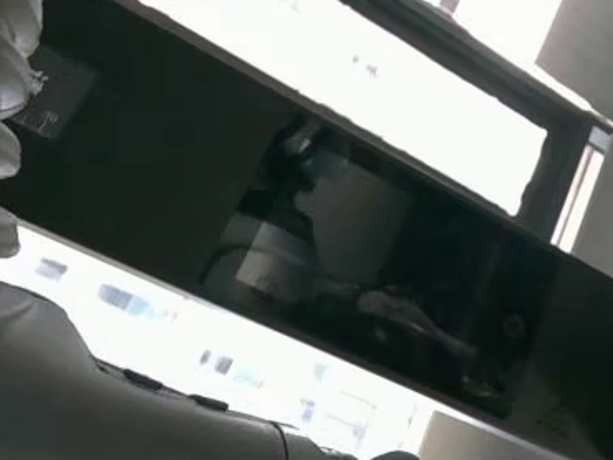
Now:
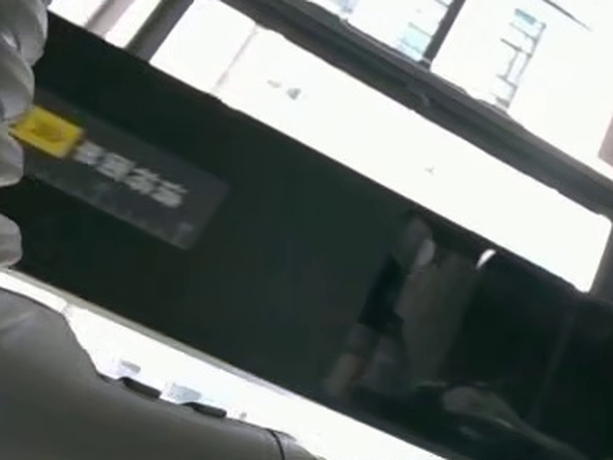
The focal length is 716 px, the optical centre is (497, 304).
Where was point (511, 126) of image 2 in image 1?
[451, 28]
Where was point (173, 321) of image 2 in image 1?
[47, 211]
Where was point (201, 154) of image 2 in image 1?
[72, 45]
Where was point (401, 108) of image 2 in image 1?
[334, 2]
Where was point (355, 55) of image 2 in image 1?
out of view
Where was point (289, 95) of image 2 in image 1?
out of view
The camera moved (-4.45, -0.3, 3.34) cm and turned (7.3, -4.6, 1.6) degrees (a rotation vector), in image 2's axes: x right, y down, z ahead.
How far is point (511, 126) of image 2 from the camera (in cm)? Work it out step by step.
Same point in image 1: (451, 28)
Lens distortion: small
Corrected for the turn = (451, 28) rotated by (-7.3, 4.6, -1.6) degrees = (503, 129)
Disparity in x = 503 - 511 = -8 px, too small to triangulate
Depth ≈ 301.6 cm
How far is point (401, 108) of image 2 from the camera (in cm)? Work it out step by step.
Same point in image 1: (334, 2)
Lens distortion: small
Corrected for the turn = (334, 2) rotated by (-7.3, 4.6, -1.6) degrees = (393, 112)
Disparity in x = 393 - 401 = -8 px, too small to triangulate
Depth ≈ 291.8 cm
